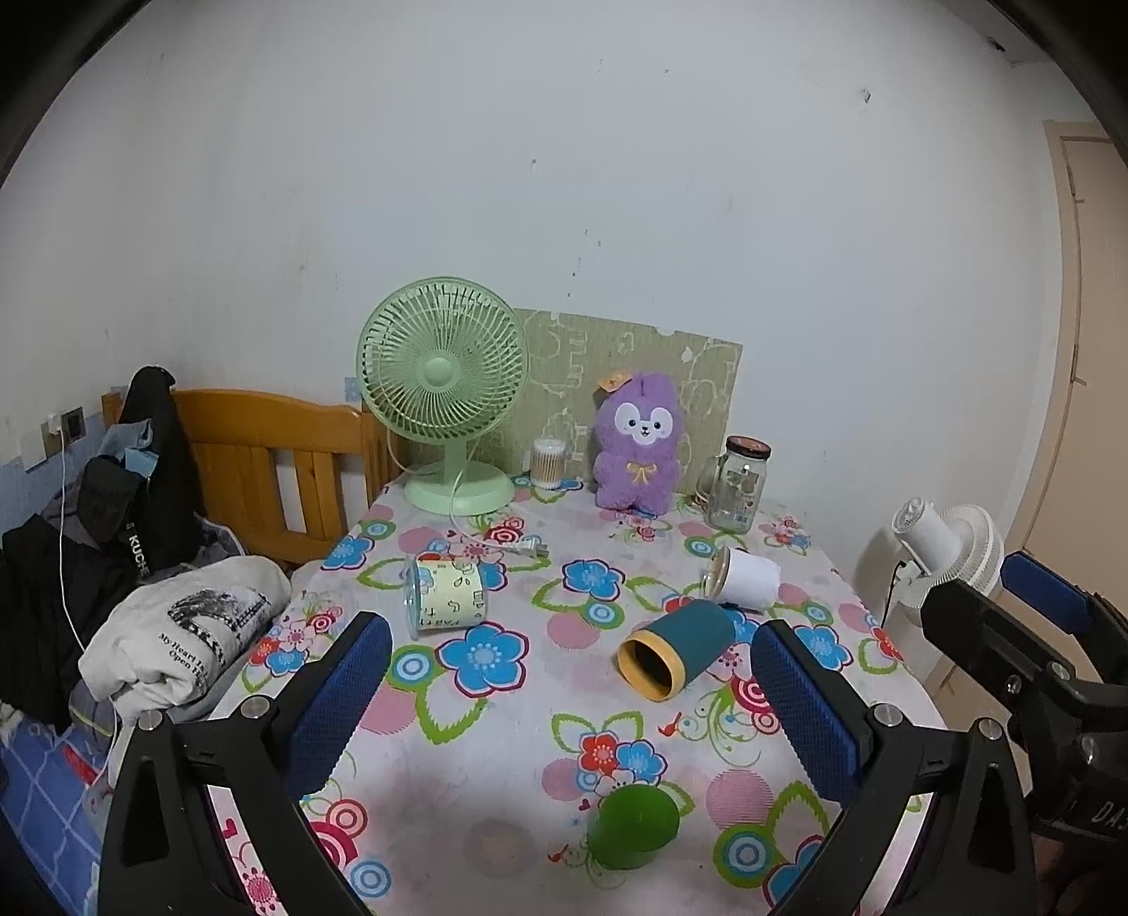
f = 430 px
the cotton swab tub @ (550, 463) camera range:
70.9 centimeters
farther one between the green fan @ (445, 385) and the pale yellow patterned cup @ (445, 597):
the green fan
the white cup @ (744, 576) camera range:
44.2 centimeters
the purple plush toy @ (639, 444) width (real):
13.2 centimeters
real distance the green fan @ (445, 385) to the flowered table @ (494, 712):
36.0 centimeters
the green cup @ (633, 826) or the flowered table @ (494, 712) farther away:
the flowered table
